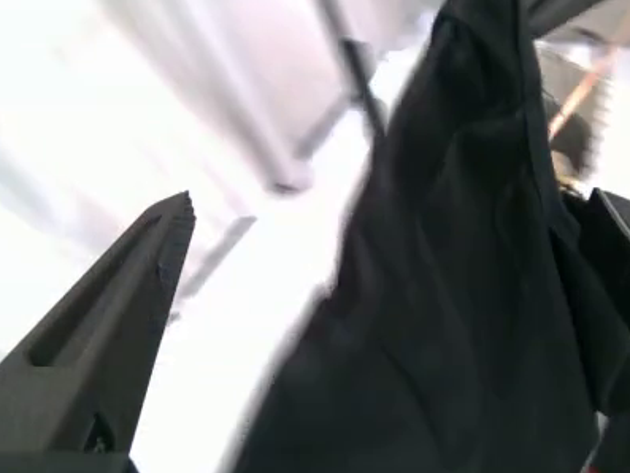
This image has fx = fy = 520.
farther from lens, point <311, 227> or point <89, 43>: point <311, 227>
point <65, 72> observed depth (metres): 1.17
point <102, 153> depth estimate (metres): 1.30
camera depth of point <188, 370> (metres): 1.44
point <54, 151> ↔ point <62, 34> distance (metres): 0.26
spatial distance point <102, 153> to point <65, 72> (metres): 0.21
